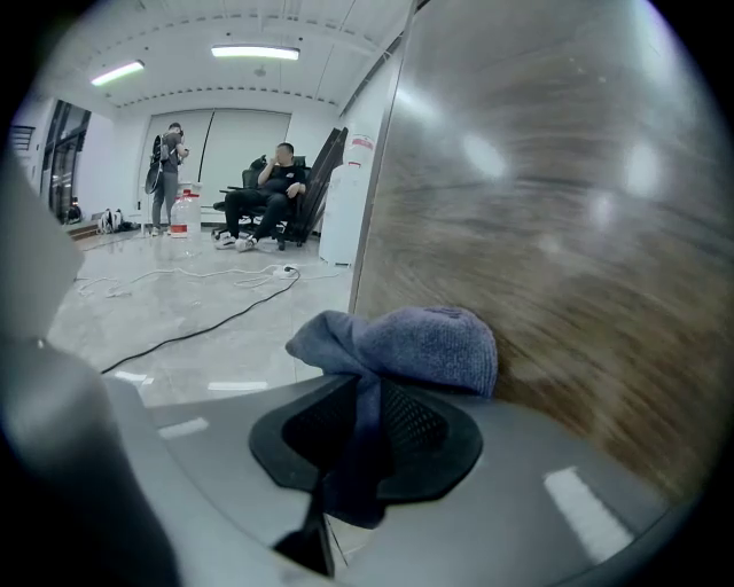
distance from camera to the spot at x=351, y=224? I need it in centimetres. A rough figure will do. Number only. 134
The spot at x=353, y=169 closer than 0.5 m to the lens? No
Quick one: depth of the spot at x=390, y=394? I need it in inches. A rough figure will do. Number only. 3
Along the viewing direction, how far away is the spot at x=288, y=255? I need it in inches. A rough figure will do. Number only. 56
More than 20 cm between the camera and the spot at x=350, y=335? No
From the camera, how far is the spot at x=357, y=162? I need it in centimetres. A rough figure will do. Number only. 117
